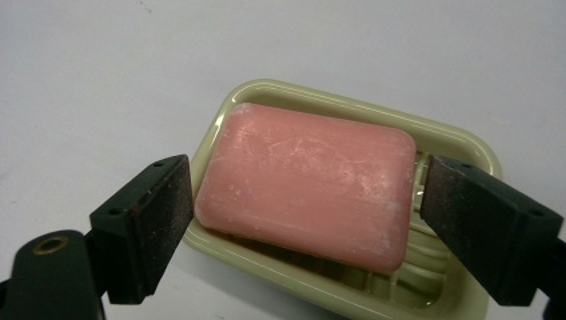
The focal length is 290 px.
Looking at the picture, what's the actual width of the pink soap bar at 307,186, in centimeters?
about 5.1 cm
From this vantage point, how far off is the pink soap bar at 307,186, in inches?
about 4.1 in
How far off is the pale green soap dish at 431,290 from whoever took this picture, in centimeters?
about 11.4 cm
